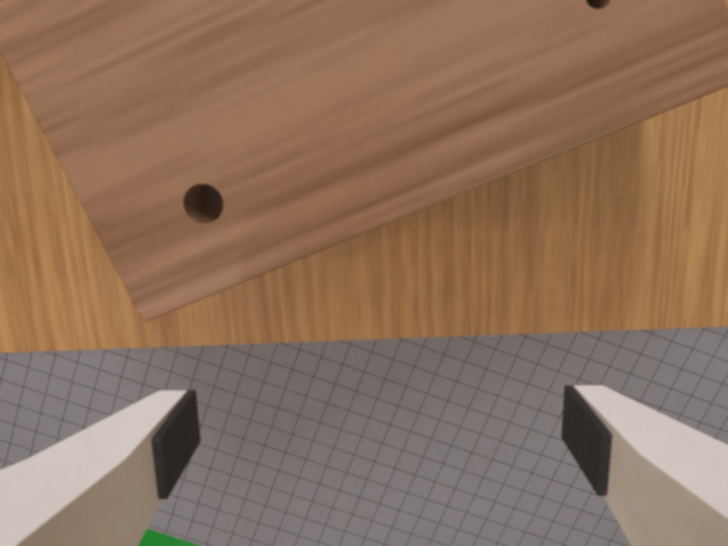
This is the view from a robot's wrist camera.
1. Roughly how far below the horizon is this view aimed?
Approx. 76°.
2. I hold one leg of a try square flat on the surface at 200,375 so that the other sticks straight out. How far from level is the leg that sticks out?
Approx. 90°.
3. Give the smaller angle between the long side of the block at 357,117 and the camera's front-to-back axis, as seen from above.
Approx. 65°.
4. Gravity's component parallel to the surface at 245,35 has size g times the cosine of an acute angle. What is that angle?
Approx. 90°.
